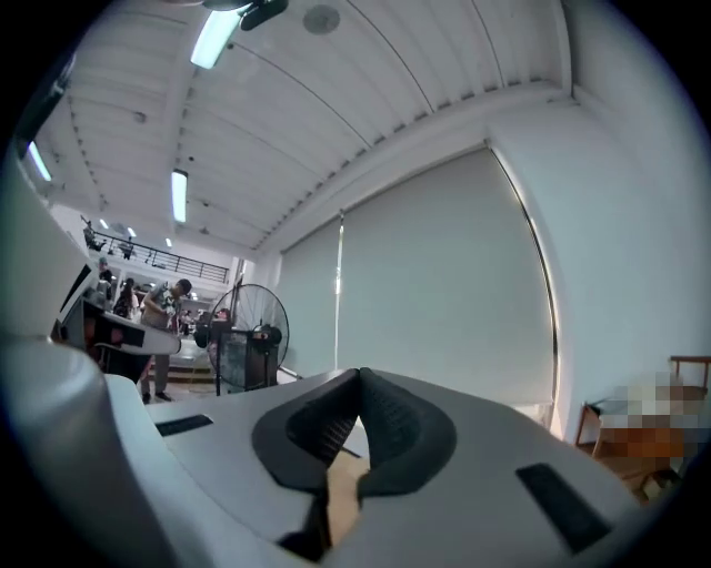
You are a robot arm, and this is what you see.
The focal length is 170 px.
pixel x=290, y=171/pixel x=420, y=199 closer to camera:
pixel x=420, y=199
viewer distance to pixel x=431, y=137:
1.32 m
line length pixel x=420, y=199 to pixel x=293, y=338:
2.71 m
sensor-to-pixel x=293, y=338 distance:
2.64 m
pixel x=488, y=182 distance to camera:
1.12 m
